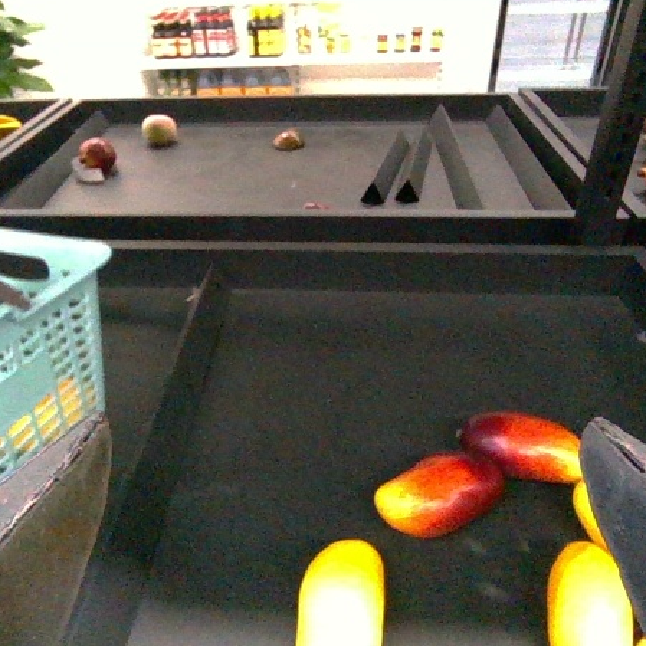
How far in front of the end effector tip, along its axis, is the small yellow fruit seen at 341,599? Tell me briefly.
19.3 cm in the pointing direction.
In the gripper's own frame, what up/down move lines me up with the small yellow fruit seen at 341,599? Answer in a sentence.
Shift 34.6 cm down.
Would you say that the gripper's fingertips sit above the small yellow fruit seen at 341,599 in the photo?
Yes.
